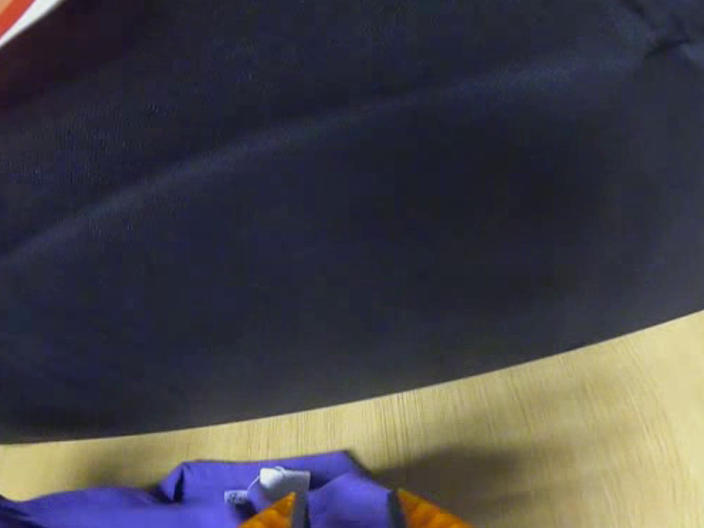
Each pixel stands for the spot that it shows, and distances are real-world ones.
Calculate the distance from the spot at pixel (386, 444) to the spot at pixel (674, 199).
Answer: roughly 30.9 centimeters
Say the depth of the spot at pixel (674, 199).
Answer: roughly 19.4 centimeters
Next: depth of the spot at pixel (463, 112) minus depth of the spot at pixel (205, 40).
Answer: roughly 3.4 centimeters
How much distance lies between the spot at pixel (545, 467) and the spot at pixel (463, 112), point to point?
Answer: roughly 30.1 centimeters
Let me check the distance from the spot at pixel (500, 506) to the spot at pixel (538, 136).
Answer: roughly 29.1 centimeters
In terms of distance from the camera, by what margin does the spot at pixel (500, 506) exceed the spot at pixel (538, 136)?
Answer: roughly 12.7 centimeters
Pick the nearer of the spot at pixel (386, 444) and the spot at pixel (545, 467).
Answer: the spot at pixel (545, 467)
